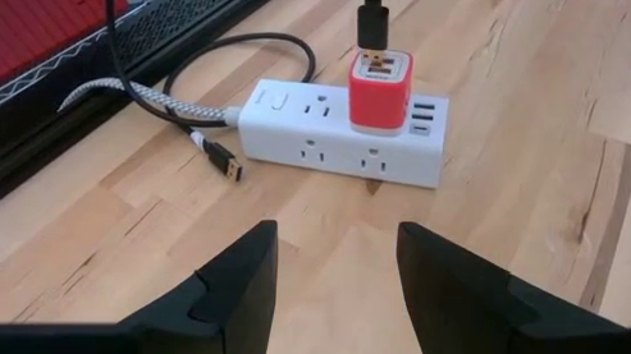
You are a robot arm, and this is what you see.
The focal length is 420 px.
The red USB charger @ (383, 91) and the white power strip @ (344, 138) differ in depth, and the closer of them is the red USB charger.
Out of the point at (476, 137) and the black USB plug @ (373, 24), the one further from the camera is the point at (476, 137).
From where the picture was taken, the point at (420, 12) is about four hundred four millimetres away.
The z-distance from the camera to the loose USB plug @ (225, 165) is two hundred eighty-five millimetres.
The z-distance from the camera to the point at (13, 153) is two hundred ninety-seven millimetres.
The distance from the white power strip @ (344, 138) to the black USB plug @ (373, 24) is seventy-four millimetres.
The camera's distance to the point at (83, 91) comes out to three hundred thirty-six millimetres.
